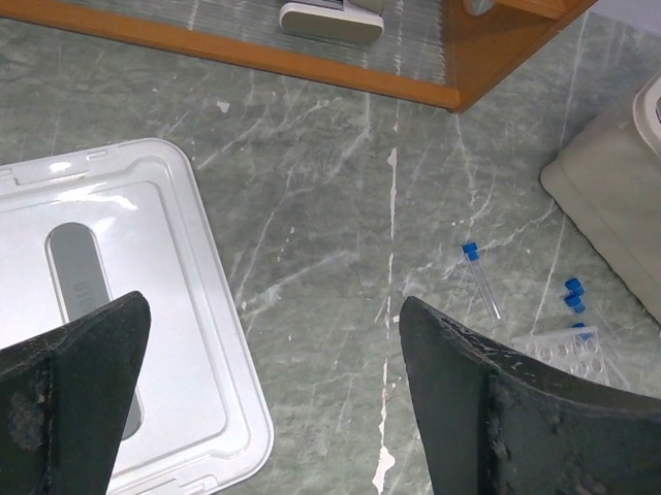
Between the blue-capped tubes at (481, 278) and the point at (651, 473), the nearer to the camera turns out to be the point at (651, 473).
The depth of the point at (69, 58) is 14.9 inches.
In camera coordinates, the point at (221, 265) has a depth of 15.0 inches.
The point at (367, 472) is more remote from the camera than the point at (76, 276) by 2.2 inches.
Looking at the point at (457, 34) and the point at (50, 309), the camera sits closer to the point at (50, 309).
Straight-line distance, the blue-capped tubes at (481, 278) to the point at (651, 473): 17.0 inches.
